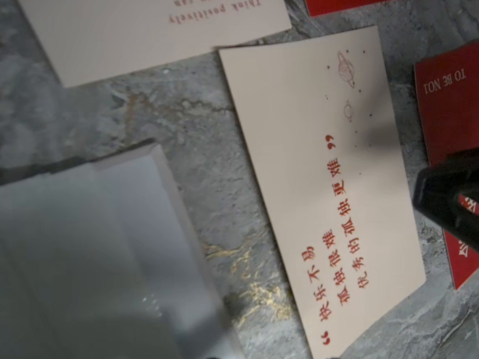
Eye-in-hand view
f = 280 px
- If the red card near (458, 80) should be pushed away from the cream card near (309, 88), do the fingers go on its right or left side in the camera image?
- Left
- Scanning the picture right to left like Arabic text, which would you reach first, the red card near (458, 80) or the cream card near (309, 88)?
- The red card
